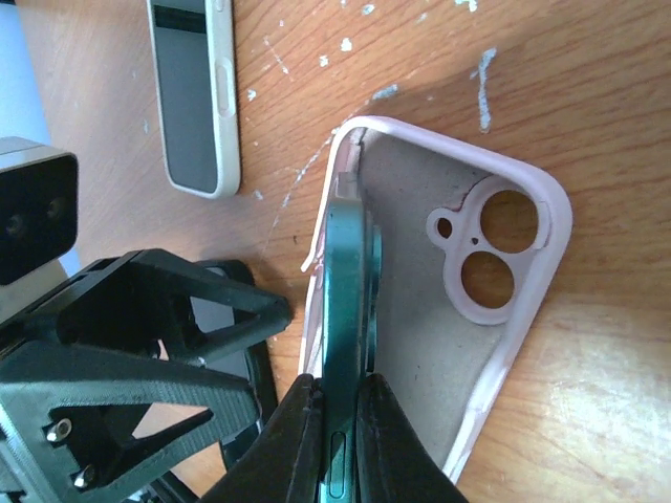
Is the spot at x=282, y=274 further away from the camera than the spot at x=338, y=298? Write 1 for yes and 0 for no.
1
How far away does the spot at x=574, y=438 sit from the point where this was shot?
0.107m
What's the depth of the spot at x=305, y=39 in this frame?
0.154m
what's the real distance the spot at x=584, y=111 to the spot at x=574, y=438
0.082m
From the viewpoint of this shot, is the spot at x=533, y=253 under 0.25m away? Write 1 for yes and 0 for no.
1
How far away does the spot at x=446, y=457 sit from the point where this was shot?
0.141m
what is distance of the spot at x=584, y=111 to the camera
0.091m
